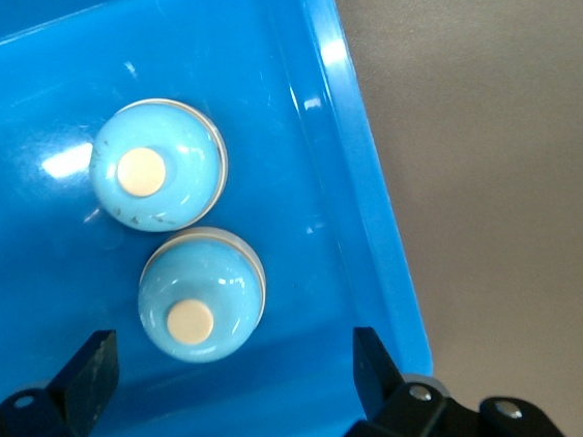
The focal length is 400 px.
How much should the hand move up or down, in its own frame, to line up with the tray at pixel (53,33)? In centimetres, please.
13.2 up
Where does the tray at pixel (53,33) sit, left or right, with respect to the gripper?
left
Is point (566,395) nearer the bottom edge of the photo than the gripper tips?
yes
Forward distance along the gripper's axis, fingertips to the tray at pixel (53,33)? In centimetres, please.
4.9
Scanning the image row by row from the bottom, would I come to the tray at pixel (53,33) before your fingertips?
no
